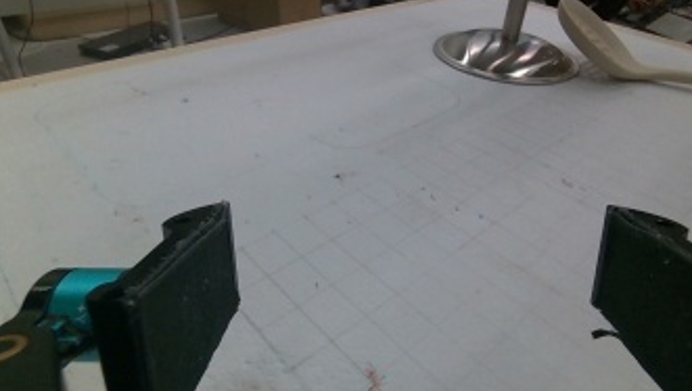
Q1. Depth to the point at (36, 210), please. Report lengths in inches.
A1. 9.9 inches

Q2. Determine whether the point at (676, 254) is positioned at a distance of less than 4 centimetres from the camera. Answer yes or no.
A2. no

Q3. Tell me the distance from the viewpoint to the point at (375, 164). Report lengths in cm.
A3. 29.5 centimetres

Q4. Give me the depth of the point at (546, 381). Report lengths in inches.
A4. 6.8 inches

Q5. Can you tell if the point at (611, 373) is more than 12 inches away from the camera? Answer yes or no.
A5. no

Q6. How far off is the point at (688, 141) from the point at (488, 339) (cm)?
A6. 27.1 centimetres

